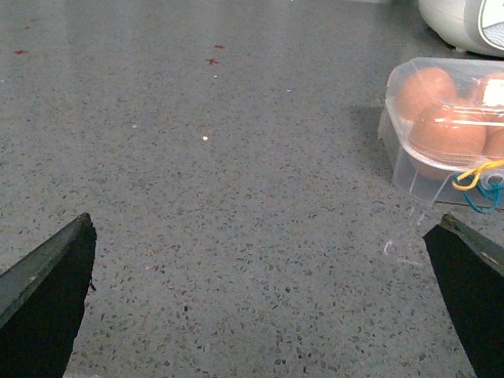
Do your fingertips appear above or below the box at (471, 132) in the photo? below
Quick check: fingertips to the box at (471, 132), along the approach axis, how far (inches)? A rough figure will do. 5
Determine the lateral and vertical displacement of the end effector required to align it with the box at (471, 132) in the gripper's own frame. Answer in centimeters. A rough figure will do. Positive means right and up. (14, -5)
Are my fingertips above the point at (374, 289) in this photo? yes
